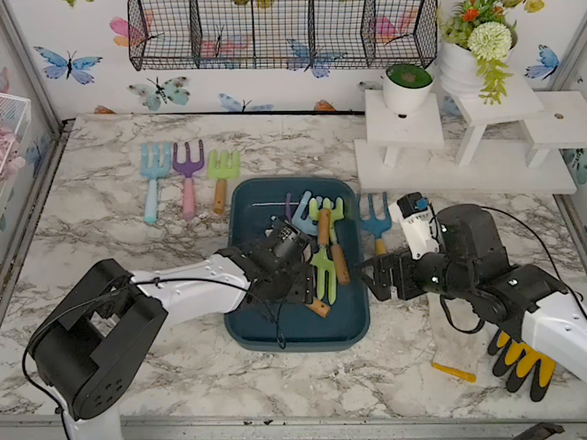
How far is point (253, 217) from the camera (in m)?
1.061
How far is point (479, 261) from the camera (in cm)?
62.2
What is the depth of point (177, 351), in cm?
89.0
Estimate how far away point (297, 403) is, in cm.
83.8
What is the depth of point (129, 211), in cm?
108.0
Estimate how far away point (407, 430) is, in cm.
82.5
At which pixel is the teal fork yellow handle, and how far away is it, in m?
(375, 224), 1.059 m
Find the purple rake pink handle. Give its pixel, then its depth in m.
(188, 187), 1.102 m
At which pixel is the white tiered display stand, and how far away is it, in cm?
(501, 160), 113.2 cm
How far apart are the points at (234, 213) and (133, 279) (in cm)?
47.2
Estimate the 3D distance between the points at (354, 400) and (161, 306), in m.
0.476
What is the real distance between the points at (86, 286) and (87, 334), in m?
0.048
